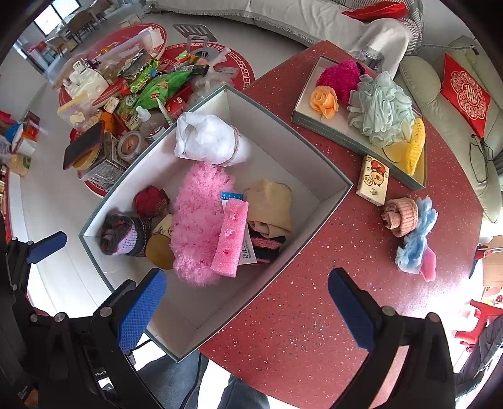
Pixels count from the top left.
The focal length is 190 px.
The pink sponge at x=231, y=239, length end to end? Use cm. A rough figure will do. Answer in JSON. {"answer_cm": 7}
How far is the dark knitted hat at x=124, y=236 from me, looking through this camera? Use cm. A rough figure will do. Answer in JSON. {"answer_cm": 20}
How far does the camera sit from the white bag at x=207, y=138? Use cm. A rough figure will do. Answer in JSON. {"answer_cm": 20}
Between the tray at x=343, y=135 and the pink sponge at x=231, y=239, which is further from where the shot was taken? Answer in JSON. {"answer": "tray"}
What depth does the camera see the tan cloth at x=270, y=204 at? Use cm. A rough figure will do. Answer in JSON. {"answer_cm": 22}
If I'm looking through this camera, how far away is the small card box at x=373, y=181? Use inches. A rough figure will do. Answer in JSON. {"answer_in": 11}
